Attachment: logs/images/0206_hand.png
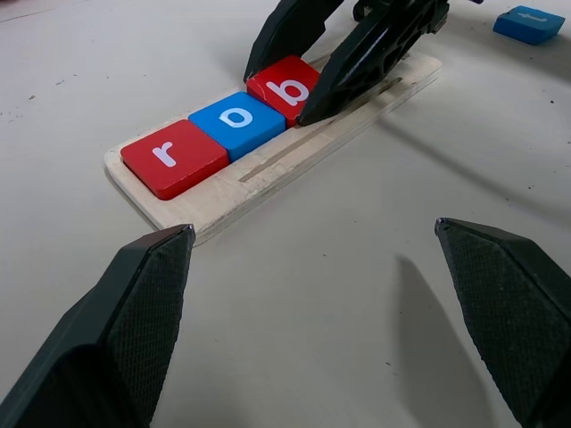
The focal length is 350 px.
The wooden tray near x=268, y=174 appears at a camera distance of 14.1 centimetres.
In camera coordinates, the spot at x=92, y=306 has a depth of 6.1 centimetres.
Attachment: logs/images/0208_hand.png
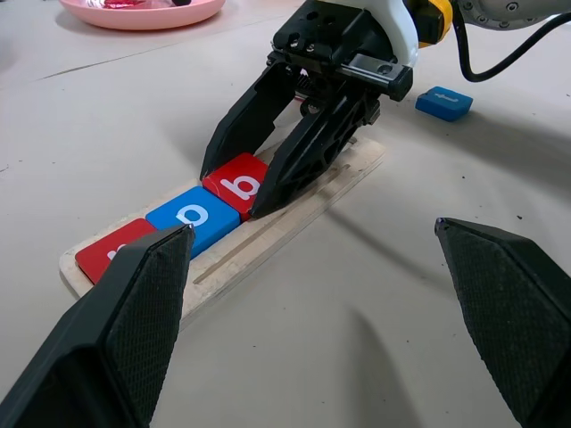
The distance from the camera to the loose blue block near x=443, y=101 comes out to 25.5 centimetres.
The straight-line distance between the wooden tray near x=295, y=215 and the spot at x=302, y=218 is 0.4 centimetres.
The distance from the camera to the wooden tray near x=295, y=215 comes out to 17.3 centimetres.
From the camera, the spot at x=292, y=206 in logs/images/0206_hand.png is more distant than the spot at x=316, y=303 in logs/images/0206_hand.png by 2.6 centimetres.
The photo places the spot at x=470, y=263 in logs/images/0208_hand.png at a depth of 8.7 centimetres.
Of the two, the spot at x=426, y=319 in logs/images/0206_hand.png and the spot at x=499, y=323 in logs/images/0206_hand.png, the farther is the spot at x=426, y=319 in logs/images/0206_hand.png.
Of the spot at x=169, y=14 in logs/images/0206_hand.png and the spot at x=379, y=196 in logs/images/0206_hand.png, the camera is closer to the spot at x=379, y=196 in logs/images/0206_hand.png.
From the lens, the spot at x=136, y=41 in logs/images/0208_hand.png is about 35.2 centimetres away.
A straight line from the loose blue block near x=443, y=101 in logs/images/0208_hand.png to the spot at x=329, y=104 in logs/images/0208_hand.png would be 13.4 centimetres long.
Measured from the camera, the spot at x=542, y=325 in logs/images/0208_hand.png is 6.2 centimetres away.
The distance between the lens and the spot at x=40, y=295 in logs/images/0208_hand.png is 14.0 centimetres.
